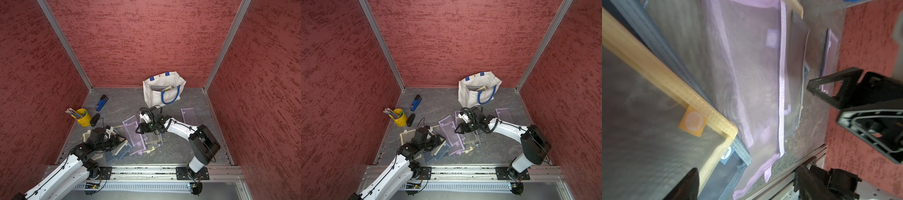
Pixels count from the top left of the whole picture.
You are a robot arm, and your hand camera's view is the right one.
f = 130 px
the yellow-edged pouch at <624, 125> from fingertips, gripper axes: 0.082 m left, then 0.035 m up, then 0.007 m forward.
